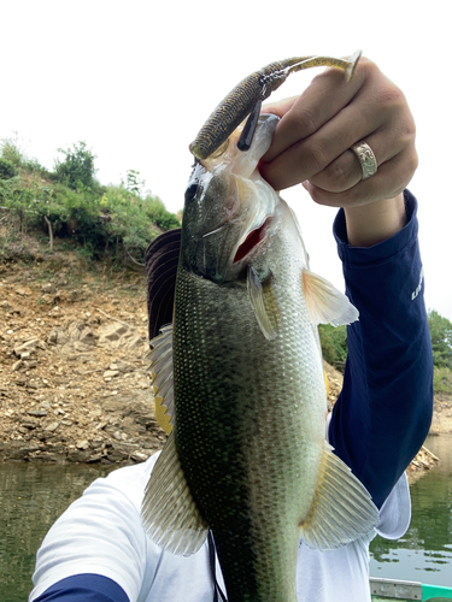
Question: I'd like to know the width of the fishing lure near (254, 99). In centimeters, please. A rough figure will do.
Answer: Close to 2 cm.

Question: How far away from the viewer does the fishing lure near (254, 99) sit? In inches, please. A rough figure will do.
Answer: The camera is 14 in from the fishing lure near (254, 99).

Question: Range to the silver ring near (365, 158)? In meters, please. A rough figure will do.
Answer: I'd estimate 0.38 m.

